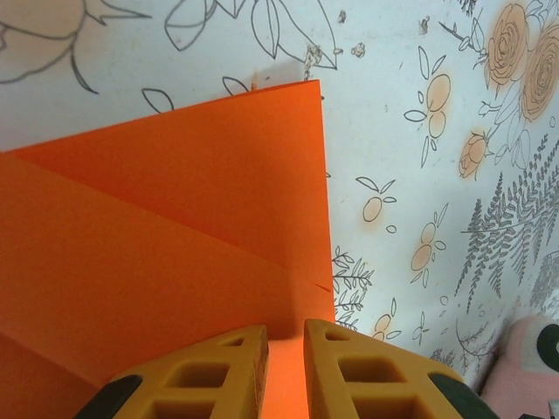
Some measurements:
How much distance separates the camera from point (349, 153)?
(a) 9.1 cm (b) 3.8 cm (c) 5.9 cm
a

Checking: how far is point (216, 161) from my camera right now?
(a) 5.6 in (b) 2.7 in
b

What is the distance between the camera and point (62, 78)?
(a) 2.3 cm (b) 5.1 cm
b

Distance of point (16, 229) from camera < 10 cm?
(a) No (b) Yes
b

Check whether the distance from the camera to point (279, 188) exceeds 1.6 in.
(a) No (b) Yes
b

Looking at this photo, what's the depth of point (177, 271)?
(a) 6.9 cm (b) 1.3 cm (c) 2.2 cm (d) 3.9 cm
a

